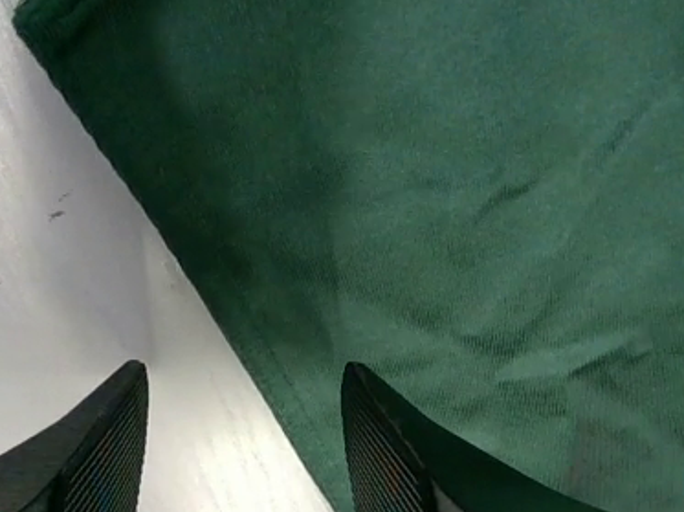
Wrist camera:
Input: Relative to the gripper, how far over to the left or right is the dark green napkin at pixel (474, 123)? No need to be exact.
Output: Roughly 4 centimeters to the right for the dark green napkin at pixel (474, 123).
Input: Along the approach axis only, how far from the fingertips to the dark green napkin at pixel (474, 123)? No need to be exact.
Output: 2 centimeters in the pointing direction.
